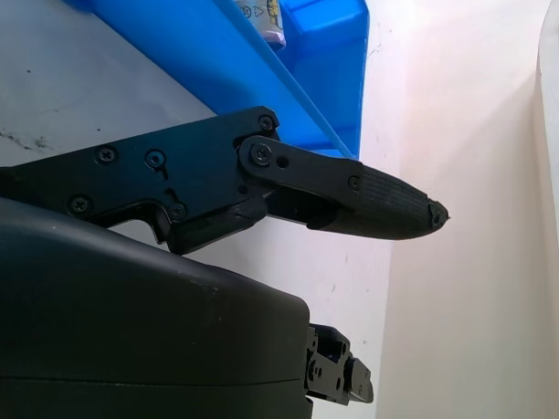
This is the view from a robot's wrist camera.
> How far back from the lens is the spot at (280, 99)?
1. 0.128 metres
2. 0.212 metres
2
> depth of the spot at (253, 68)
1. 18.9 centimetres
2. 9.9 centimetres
1
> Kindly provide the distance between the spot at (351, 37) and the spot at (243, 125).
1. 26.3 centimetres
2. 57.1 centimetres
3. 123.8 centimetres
1
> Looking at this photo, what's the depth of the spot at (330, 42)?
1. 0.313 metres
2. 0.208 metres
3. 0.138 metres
1
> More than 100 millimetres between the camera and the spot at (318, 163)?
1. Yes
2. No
2
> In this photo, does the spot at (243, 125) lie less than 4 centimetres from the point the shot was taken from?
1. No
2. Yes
1
